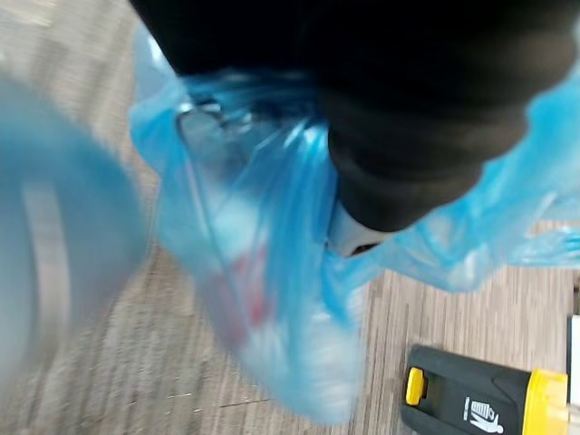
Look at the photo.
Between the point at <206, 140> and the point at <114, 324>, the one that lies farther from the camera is the point at <114, 324>.
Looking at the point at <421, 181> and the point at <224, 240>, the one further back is the point at <224, 240>.
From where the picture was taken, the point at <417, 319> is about 112cm away.
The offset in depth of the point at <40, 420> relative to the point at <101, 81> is -9cm.
